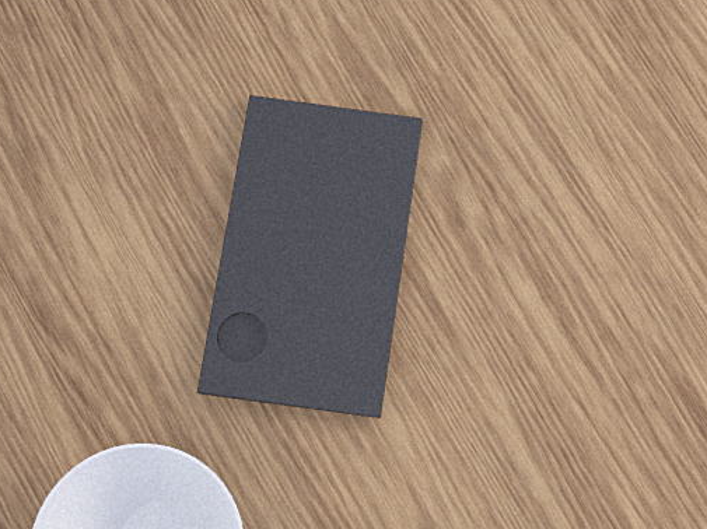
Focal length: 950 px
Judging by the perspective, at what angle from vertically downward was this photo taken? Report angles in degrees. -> 13
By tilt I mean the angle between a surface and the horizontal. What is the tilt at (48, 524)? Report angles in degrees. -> 64
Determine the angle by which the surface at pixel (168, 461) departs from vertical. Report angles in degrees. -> 29
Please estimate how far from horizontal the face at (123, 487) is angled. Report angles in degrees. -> 57
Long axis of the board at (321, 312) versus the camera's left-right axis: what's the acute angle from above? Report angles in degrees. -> 82
